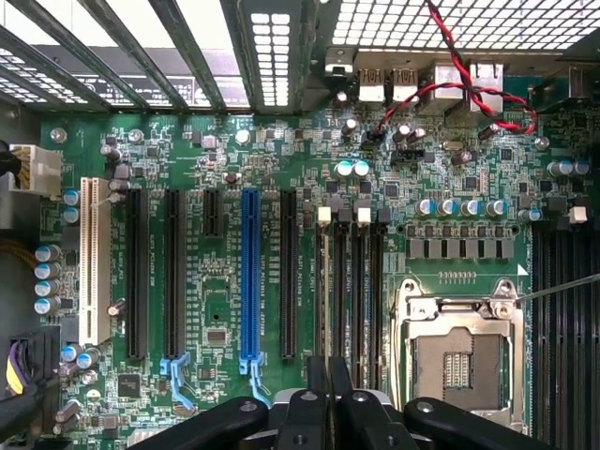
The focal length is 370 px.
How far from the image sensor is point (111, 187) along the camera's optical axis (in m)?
0.191

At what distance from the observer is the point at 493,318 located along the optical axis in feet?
0.679

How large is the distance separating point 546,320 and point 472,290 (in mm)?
46

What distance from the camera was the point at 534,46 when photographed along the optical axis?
0.556 feet

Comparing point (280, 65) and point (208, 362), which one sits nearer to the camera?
point (280, 65)

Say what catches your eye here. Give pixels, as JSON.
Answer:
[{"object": "vent grille", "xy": [450, 23]}]

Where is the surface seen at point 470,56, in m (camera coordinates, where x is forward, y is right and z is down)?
(0.176, 0.082, -0.083)

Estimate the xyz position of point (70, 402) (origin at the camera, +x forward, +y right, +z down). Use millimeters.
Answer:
(199, -124, 94)

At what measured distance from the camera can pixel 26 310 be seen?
0.635ft

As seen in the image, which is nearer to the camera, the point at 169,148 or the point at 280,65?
the point at 280,65

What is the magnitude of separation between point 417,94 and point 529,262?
0.121m

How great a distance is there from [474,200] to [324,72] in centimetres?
10.6

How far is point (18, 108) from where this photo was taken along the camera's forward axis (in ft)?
0.625

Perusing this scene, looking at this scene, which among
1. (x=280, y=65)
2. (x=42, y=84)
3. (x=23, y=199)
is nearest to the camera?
(x=280, y=65)

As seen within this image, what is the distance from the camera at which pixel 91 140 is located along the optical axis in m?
0.202

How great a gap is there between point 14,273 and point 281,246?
140 millimetres

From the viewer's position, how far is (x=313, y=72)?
0.193 metres

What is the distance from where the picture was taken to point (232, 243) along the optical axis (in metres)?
0.205
